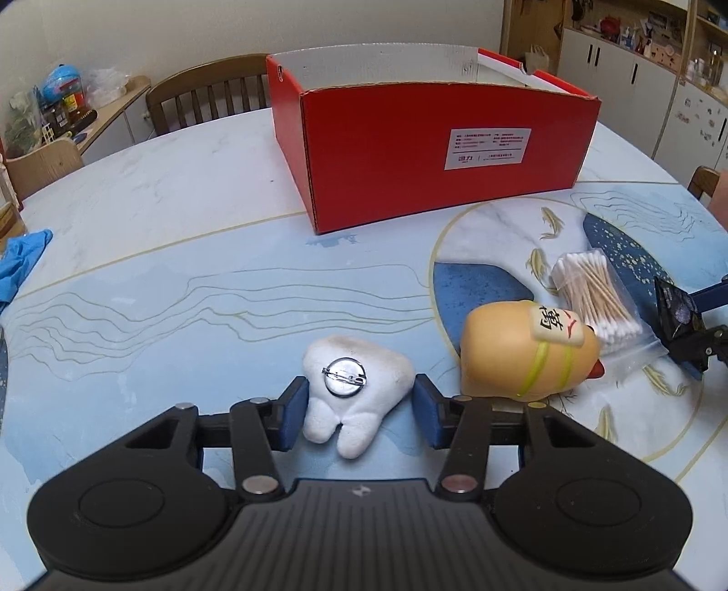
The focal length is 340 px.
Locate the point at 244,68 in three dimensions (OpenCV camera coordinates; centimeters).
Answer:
(-35.1, -71.3, 80.9)

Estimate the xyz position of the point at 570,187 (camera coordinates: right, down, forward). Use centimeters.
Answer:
(22.9, -12.5, 30.4)

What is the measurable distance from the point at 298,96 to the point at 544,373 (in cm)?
20.3

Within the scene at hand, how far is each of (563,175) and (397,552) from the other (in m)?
0.356

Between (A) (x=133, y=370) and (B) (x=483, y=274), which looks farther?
(B) (x=483, y=274)

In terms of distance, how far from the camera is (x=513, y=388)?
5.52 inches

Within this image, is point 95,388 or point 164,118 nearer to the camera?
point 95,388

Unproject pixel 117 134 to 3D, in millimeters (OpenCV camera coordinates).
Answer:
(-561, -388, 562)

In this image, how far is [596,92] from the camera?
5.221 feet

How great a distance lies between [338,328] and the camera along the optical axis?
19.6 centimetres

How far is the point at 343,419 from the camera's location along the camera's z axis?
0.450 feet

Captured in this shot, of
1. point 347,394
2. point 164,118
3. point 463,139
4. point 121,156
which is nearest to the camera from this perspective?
point 347,394

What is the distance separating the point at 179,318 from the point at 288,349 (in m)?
0.082

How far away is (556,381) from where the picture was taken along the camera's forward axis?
0.135m

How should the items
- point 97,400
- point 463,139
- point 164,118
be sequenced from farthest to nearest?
point 164,118
point 463,139
point 97,400

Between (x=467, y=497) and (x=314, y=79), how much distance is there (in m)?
0.409

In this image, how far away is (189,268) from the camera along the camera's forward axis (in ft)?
0.758

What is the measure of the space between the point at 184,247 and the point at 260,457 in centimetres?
23.0

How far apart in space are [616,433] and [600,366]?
0.165ft

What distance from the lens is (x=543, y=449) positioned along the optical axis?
0.065 metres

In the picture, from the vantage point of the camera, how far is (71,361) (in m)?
0.177

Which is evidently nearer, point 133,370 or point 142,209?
point 133,370

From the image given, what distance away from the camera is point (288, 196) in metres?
0.286
